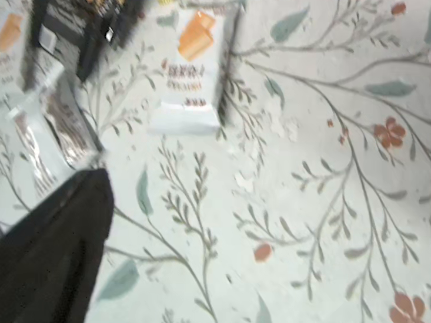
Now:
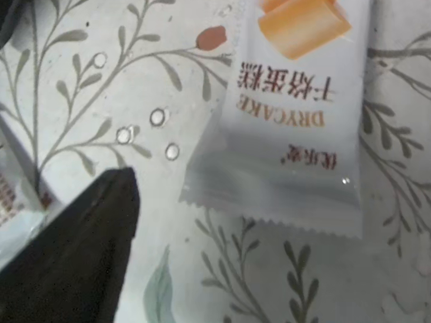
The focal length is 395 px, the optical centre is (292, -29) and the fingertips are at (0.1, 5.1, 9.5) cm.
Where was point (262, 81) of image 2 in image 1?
[177, 72]
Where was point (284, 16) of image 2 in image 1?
[187, 42]
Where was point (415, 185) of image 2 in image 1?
[252, 116]
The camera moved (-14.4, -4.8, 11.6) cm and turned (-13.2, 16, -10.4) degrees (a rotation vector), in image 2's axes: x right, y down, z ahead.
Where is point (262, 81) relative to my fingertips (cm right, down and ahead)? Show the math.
Same point in image 1: (177, 72)
Lens distortion: small
Without the rotation = (177, 72) rotated by (13.2, -16, 10.4) degrees = (38, -49)
Parallax in x = 38 − 262 = -224 px
Pixels from centre = 38 − 292 = -254 px
Depth = (focal length × move right − pixels from centre × move ahead) / parallax = (395 × (-14.4) − (-254) × 11.6) / (-224) = (-5688 − (-2946.4)) / (-224) = -2741.6 / (-224) = 12.2 cm
Right of the camera ≈ -0.9 cm
Down from the camera ≈ 3.2 cm
Offset = (right, down, depth) − fingertips = (-0.9, 3.2, 12.2) − (0.1, 5.1, 9.5) = (-1.0, -1.9, 2.7) cm
Between the fingers? no
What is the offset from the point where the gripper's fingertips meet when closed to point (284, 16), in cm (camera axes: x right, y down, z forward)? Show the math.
Same point in image 1: (187, 42)
Lens distortion: small
Without the rotation = (187, 42) rotated by (13.2, -16, 10.4) degrees = (53, -80)
Parallax in x = 53 − 284 = -231 px
Pixels from centre = 53 − 292 = -239 px
Depth = (focal length × move right − pixels from centre × move ahead) / parallax = (395 × (-14.4) − (-239) × 11.6) / (-231) = (-5688 − (-2772.4)) / (-231) = -2915.6 / (-231) = 12.6 cm
Right of the camera = (x − centre x) × depth / focal length = (284 − 292) × 12.6 / 395 = -0.3 cm
Down from the camera = (y − centre y) × depth / focal length = (16 − (-29)) × 12.6 / 395 = 1.4 cm
Offset = (right, down, depth) − fingertips = (-0.3, 1.4, 12.6) − (0.1, 5.1, 9.5) = (-0.4, -3.7, 3.1) cm
Between the fingers? no
